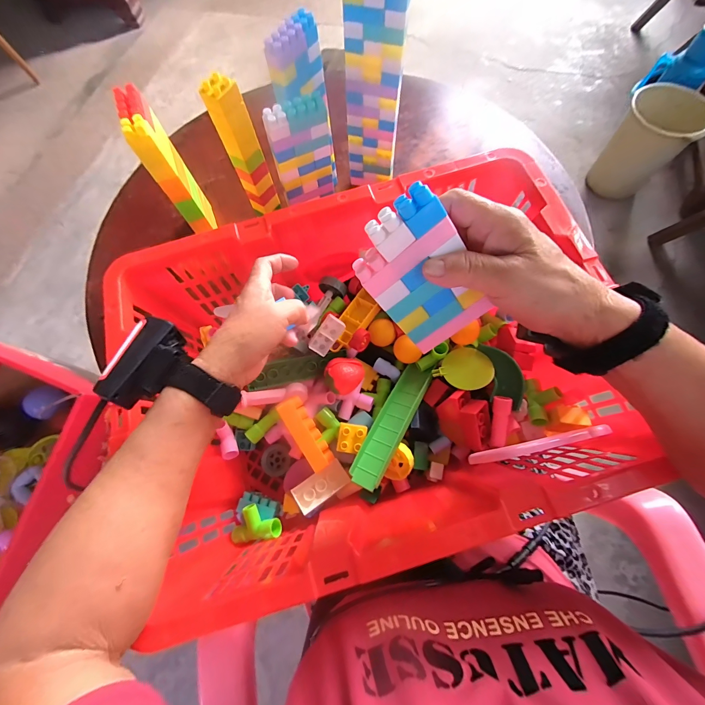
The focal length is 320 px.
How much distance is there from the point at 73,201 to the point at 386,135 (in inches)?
55.90

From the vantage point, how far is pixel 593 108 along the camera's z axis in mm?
1213

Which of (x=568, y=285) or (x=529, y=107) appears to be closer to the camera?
(x=568, y=285)

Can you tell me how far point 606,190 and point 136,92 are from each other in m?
1.455

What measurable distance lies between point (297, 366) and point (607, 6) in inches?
84.11

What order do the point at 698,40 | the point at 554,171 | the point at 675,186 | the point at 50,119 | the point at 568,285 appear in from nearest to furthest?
1. the point at 568,285
2. the point at 554,171
3. the point at 698,40
4. the point at 675,186
5. the point at 50,119

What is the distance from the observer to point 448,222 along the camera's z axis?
20.3 centimetres

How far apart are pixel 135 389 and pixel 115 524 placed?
88 mm

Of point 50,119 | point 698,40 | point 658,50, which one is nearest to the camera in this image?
point 698,40

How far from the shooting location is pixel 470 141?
0.565 meters

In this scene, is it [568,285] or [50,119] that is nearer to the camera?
[568,285]

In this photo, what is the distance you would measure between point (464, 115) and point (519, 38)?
1.390m

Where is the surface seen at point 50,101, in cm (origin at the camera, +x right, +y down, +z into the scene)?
(-130.5, -108.6, 136.3)

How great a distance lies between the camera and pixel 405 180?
1.136 feet

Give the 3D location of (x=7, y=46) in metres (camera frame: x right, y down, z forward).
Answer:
(-1.392, -1.238, 1.275)

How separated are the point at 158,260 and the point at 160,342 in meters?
0.150

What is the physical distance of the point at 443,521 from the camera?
1.149 feet

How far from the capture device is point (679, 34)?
1.340 meters

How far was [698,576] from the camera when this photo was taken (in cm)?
31.8

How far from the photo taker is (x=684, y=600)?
1.045 ft

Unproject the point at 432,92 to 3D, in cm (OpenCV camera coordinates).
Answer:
(15.5, -50.4, 61.2)

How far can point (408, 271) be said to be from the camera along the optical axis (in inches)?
8.75

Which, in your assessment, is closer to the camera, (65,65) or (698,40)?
(698,40)
